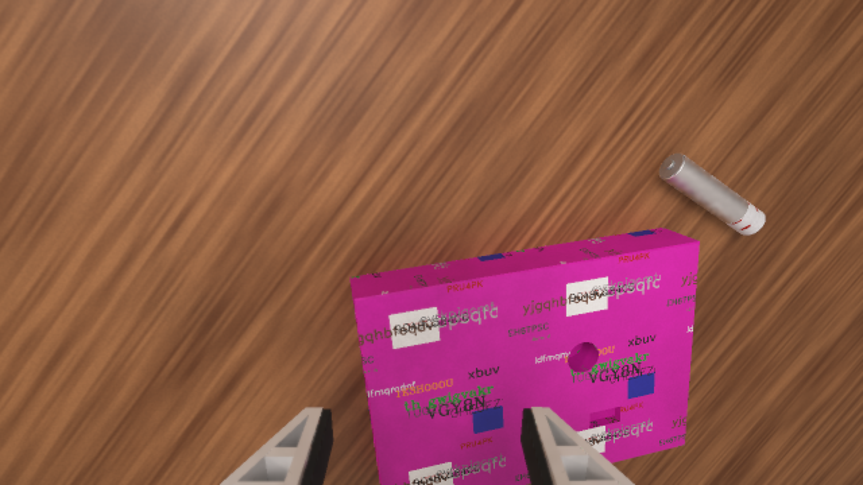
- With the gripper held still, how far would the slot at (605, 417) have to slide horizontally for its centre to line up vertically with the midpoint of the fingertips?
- 8.2 cm
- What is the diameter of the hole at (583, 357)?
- 1.1 cm
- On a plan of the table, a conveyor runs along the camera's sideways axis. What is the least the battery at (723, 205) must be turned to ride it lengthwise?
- 31°
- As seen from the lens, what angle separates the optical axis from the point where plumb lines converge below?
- 20°
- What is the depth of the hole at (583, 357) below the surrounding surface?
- 1.0 cm
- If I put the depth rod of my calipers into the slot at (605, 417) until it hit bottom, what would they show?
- 0.4 cm
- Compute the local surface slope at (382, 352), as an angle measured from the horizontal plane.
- 0°
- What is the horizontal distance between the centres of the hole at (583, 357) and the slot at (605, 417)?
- 2.7 cm
